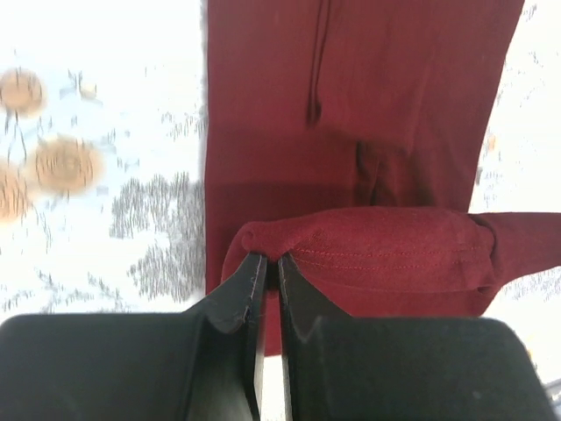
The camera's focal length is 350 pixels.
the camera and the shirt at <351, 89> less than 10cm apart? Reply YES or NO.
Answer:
NO.
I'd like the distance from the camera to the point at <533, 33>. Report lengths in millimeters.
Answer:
Somewhere near 264mm.
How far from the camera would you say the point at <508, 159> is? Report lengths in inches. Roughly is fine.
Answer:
That's 12in.
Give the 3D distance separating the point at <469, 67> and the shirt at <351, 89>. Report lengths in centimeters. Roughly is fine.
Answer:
Approximately 10cm.
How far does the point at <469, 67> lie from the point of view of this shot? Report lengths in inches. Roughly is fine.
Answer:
That's 10in.
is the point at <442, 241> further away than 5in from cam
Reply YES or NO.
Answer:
YES.
